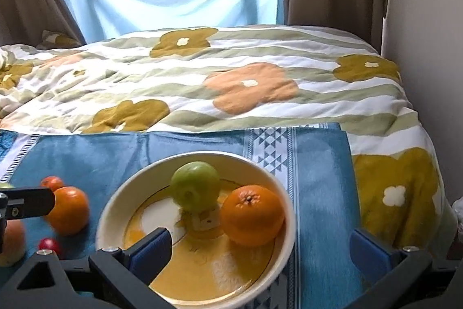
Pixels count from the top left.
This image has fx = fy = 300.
> Not the length, the width: how wide is the orange at x=253, y=217? Report lengths in cm.
5.8cm
> Along the viewing direction, how far away is the flowered quilt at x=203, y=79? Report lengths in cm.
92.6cm
> Can I get the width of the green apple at x=196, y=180? Report lengths in cm.
5.4cm
